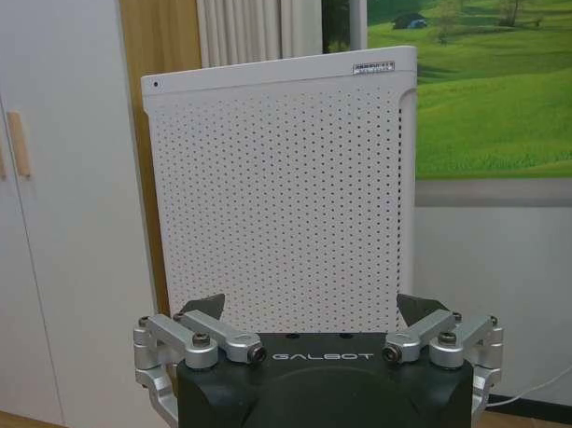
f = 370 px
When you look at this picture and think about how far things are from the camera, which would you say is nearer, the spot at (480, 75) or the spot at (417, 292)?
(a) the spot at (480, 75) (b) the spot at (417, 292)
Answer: (a)
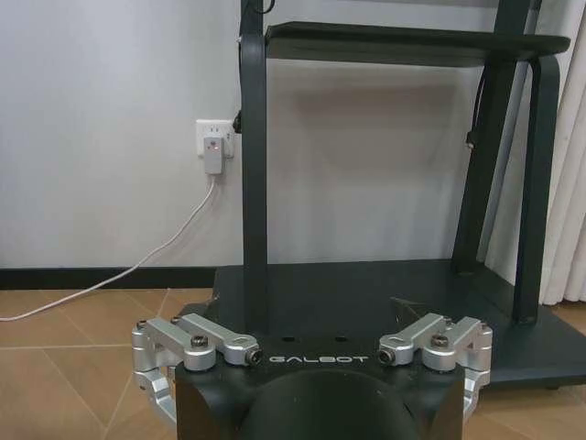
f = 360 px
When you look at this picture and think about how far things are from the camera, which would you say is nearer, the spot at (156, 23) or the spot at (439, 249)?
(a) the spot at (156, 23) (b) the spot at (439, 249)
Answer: (a)
